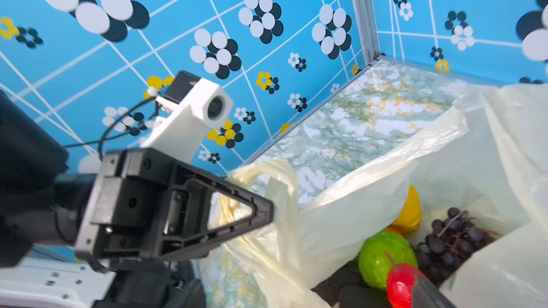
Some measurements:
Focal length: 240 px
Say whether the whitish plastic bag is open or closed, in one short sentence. The bag is open.
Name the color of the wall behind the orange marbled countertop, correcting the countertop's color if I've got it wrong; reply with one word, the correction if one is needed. Green
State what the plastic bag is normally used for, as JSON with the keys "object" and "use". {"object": "plastic bag", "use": "holding and carrying items"}
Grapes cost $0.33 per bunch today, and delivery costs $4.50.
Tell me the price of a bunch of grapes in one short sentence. A bunch of grapes costs $0.33.
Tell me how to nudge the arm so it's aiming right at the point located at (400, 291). Right: 9.6 centimetres, down: 13.9 centimetres
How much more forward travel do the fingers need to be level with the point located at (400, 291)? 9.6 centimetres
